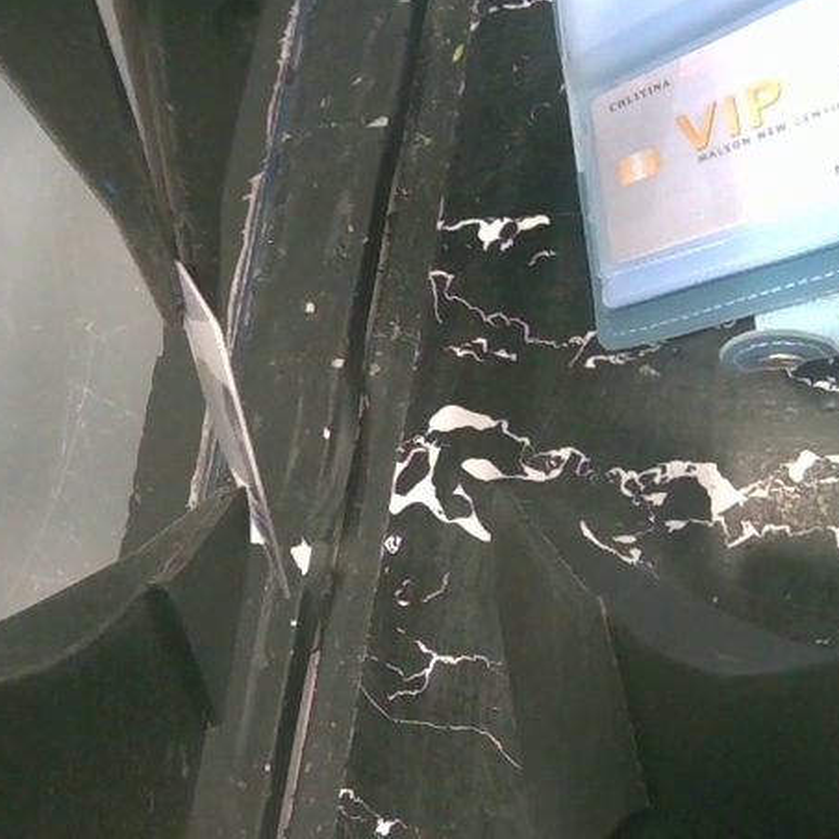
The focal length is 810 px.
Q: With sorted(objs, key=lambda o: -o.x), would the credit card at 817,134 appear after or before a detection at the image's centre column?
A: Before
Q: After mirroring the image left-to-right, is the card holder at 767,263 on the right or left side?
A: Left
